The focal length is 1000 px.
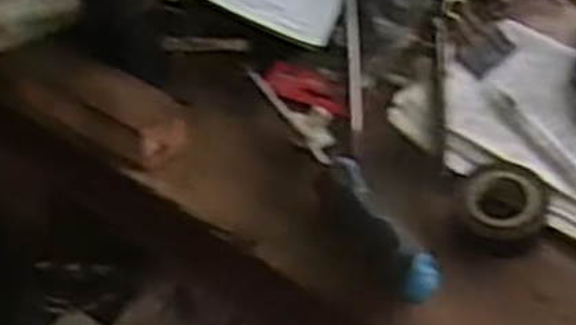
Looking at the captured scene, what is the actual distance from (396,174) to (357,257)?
8.0cm

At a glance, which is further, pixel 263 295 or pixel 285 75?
pixel 263 295

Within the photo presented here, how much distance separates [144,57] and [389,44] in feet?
0.596

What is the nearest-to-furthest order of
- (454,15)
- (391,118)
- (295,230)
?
(295,230)
(391,118)
(454,15)

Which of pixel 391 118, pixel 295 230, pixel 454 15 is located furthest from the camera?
pixel 454 15

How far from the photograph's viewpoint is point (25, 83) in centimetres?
70.3

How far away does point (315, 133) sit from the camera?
67.8 centimetres

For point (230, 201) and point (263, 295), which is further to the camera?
point (263, 295)

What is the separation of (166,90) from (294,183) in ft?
0.409

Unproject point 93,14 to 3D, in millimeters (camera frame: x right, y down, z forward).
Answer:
(-133, -101, 699)

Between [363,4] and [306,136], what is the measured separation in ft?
0.495

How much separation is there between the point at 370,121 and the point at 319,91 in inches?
1.75

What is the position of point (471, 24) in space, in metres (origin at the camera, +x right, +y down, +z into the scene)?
(0.141, -0.106, 0.771)

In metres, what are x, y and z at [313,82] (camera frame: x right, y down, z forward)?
(0.018, -0.057, 0.722)

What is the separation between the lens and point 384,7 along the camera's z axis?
0.777m

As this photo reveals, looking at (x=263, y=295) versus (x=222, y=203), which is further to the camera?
(x=263, y=295)

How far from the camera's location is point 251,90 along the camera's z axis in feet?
2.325

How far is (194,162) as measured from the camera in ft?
2.200

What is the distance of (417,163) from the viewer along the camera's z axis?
676 mm

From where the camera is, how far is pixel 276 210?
64.6cm

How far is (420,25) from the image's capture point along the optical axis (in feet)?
2.523

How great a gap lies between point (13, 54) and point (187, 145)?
138mm

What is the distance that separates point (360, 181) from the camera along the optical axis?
0.630 meters
